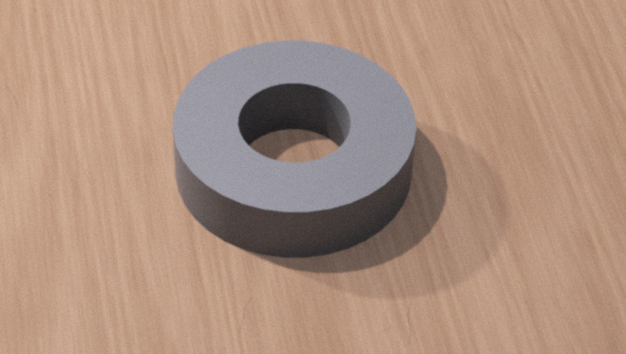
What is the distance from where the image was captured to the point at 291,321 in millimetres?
438

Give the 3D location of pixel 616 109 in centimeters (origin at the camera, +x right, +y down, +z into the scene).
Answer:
(9.2, -2.1, 49.6)

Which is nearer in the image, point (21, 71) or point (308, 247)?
point (308, 247)

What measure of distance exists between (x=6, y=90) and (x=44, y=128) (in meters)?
0.021

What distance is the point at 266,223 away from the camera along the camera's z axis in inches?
17.47

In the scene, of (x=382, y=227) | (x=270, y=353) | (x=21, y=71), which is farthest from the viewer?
(x=21, y=71)

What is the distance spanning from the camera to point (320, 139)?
485mm

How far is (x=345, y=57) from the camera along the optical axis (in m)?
0.482

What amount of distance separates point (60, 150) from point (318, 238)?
0.282 feet

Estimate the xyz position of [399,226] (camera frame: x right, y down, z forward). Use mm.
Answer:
(25, 14, 462)

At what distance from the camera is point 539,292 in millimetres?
446

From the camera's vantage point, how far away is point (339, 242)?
452mm

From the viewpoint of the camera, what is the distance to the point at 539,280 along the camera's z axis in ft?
1.474

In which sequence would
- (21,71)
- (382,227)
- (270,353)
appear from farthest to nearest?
(21,71), (382,227), (270,353)

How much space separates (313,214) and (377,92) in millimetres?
50

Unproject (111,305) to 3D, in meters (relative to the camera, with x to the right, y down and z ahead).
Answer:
(-0.054, 0.035, 0.440)

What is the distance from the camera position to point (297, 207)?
1.445ft

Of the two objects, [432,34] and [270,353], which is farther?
[432,34]

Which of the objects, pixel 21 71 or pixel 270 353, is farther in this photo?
pixel 21 71

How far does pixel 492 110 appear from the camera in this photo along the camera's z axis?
19.49 inches

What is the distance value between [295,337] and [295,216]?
3.3 centimetres

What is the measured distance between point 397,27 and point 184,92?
84mm
